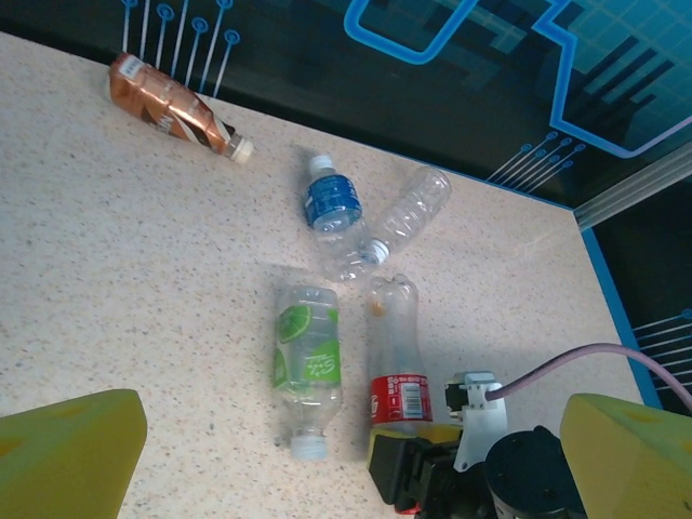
If pixels are streamed from the bottom row upward, does the crushed brown bottle at (x=168, y=105) arrive before the blue-labelled bottle at (x=330, y=203)?
no
From which side of the photo should a sideways-moving cover start so that the crushed brown bottle at (x=168, y=105) stays visible longer than the green-labelled bottle at (x=306, y=353), left or right?
right
From the camera's view, does putting your hand on the left side of the green-labelled bottle at (x=306, y=353) and pushing move the green-labelled bottle at (x=306, y=353) toward the crushed brown bottle at (x=168, y=105)?
no
